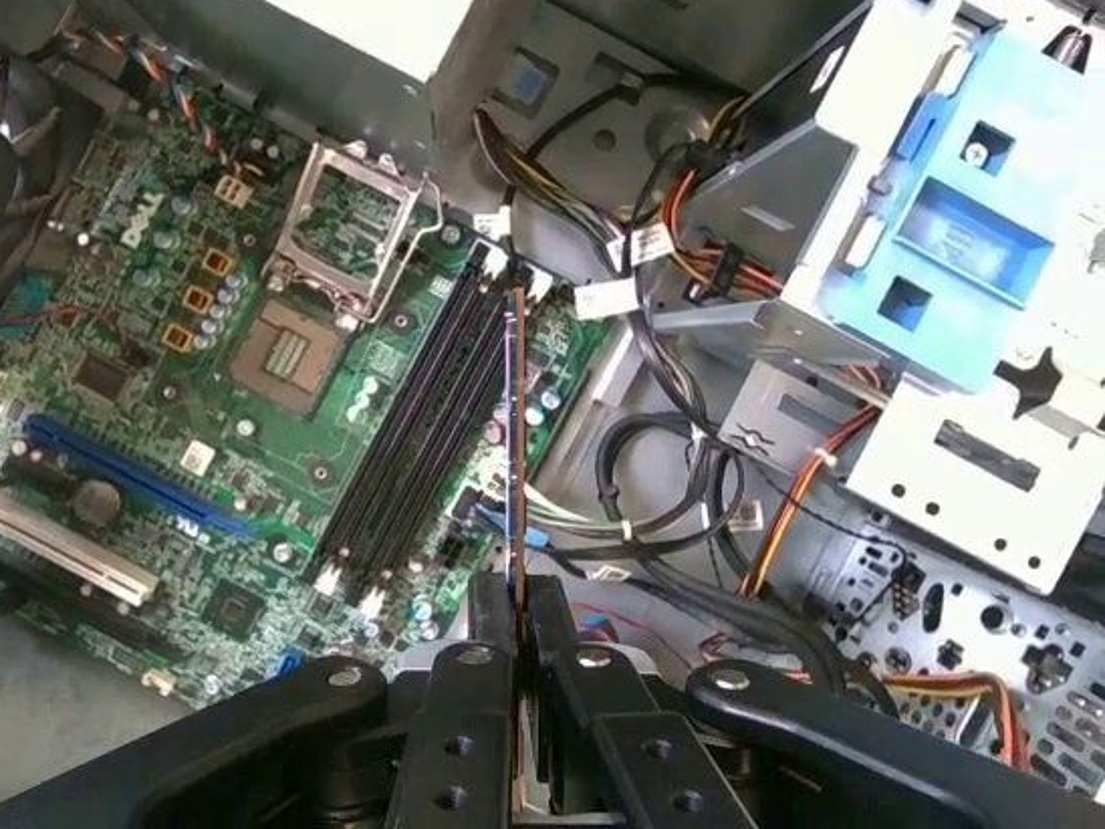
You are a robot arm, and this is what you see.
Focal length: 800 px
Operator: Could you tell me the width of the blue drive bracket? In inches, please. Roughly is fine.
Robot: About 2 in across.
